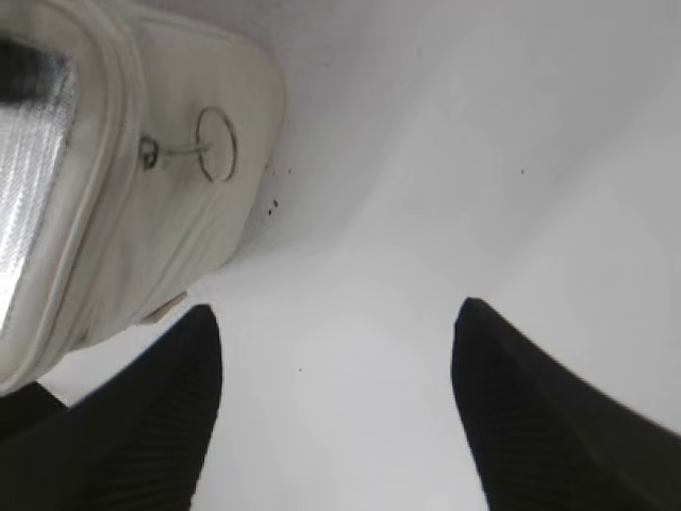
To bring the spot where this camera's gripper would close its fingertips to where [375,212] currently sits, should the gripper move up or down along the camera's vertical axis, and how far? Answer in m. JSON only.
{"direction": "up", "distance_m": 0.037}

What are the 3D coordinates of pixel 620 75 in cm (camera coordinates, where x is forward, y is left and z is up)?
(22.5, -11.9, 6.9)

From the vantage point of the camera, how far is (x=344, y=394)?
11.47 inches

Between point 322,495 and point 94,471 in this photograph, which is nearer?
point 94,471

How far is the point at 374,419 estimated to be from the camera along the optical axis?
0.290 m

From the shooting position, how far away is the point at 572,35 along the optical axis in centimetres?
22.6

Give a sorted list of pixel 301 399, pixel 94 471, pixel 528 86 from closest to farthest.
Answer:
pixel 94 471, pixel 528 86, pixel 301 399

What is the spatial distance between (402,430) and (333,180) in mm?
142

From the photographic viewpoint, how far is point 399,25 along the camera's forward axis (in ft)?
0.792

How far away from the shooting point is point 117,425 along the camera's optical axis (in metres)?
0.074

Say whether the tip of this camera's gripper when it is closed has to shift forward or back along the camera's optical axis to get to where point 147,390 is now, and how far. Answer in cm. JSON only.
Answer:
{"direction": "back", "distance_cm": 3.8}

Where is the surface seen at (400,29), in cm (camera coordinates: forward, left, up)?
(24.2, -2.7, 9.5)

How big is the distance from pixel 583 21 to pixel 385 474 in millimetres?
249

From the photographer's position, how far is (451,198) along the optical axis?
253mm

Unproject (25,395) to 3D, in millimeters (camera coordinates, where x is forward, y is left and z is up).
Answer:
(348, 210, -105)

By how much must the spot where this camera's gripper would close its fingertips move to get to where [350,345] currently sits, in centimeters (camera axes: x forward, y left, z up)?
(16.3, -0.5, -3.4)

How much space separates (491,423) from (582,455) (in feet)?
0.112

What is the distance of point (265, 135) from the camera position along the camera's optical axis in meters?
0.259

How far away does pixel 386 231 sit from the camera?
0.868 ft

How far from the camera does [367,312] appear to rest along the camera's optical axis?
0.277 meters

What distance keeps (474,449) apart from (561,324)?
6.51 inches

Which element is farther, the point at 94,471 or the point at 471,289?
the point at 471,289

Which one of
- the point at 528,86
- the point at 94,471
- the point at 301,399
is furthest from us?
the point at 301,399

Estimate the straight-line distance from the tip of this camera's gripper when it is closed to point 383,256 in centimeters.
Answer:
14.9

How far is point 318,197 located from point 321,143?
28 mm

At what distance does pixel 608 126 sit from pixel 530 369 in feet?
0.592

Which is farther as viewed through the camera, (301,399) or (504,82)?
(301,399)
